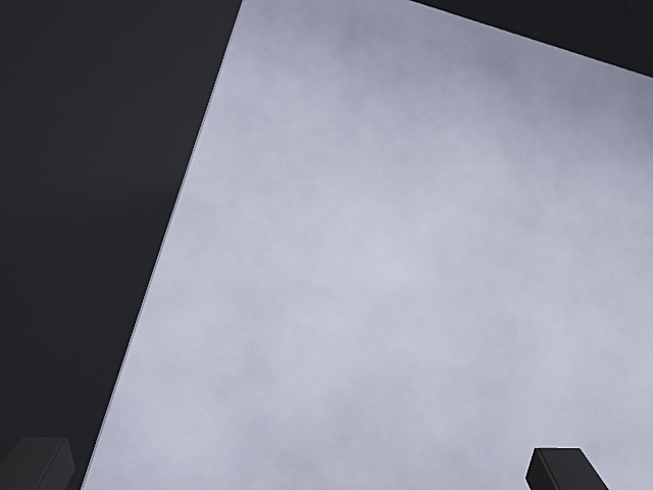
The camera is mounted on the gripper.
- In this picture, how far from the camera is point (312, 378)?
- ~33.6 centimeters
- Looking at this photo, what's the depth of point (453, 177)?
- ~36.4 centimeters
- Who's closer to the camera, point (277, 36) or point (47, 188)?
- Point (277, 36)
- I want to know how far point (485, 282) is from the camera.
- ~35.8 centimeters
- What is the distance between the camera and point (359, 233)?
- ~35.1 centimeters
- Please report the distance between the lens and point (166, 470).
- ~31.8 centimeters
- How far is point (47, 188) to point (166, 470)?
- ~110.1 centimeters
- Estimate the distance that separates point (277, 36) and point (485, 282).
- ~23.0 centimeters
